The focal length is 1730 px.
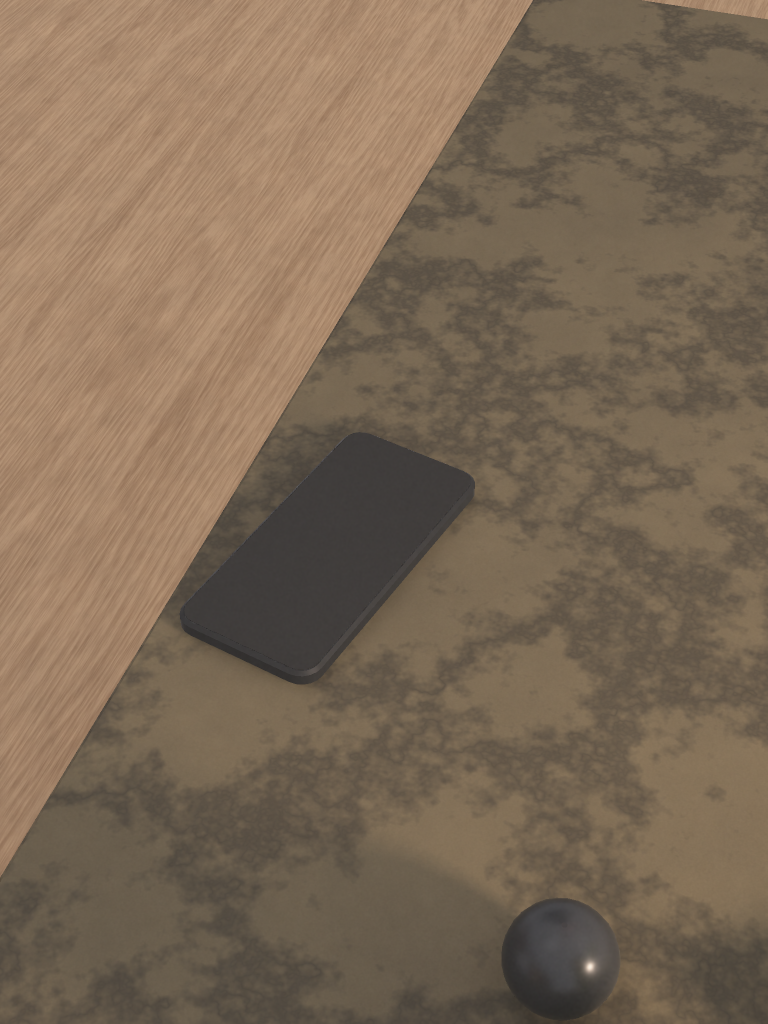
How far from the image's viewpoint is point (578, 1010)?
0.567 meters

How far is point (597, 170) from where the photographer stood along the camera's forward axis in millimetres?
974

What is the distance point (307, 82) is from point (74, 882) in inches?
92.68

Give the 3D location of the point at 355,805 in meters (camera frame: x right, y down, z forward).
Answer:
(-0.011, 0.111, 0.653)

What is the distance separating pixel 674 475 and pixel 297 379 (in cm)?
150.7

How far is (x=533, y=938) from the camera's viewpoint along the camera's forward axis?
0.568 m

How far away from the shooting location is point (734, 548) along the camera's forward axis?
0.752 m

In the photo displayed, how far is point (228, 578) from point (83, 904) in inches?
6.37

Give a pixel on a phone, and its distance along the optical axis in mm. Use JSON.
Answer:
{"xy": [327, 557], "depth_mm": 738}

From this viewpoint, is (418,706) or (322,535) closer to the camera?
(418,706)

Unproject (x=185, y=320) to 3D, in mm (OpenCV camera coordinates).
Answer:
(-271, -261, 2361)

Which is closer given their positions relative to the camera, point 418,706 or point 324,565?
point 418,706

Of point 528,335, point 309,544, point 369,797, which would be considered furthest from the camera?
point 528,335

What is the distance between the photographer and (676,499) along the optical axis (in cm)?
77.5

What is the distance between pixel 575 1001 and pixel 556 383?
0.351m

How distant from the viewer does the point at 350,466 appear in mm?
781

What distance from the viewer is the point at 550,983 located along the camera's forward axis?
22.14 inches

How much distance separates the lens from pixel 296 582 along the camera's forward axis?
2.387 ft
